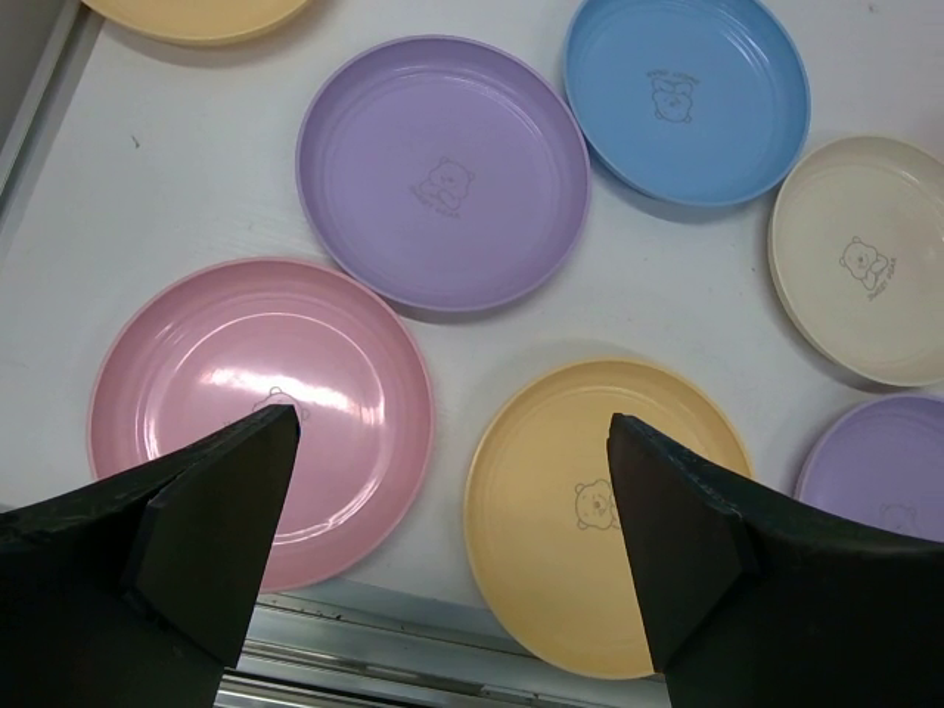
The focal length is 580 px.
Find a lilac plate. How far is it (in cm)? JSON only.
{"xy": [873, 472], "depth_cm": 42.5}
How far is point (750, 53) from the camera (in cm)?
46.5
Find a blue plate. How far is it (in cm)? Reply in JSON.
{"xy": [689, 89], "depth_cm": 45.4}
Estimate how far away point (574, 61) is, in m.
0.44
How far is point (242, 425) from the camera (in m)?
0.13
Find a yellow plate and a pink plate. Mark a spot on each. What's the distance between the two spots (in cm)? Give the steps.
Yellow plate: pixel (546, 549), depth: about 37.7 cm
Pink plate: pixel (247, 335), depth: about 36.5 cm
Gap across the image: about 23.6 cm
Depth gap = 37.7 - 36.5 = 1.2 cm
Distance = sqrt(gap across the image^2 + depth gap^2) = sqrt(23.6^2 + 1.2^2) = 23.6 cm
